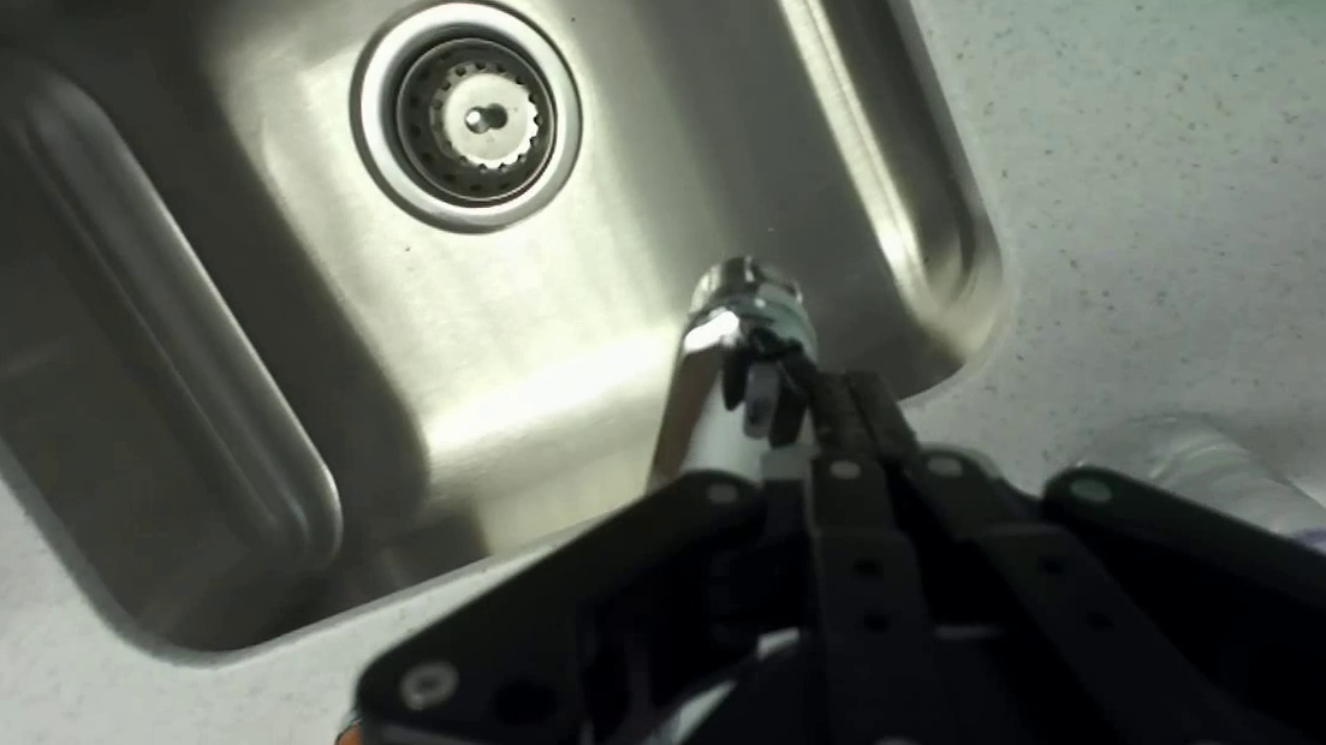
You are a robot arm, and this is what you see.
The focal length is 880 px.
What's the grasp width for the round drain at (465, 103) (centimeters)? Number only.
11.7
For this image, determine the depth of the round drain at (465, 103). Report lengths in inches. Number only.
18.2
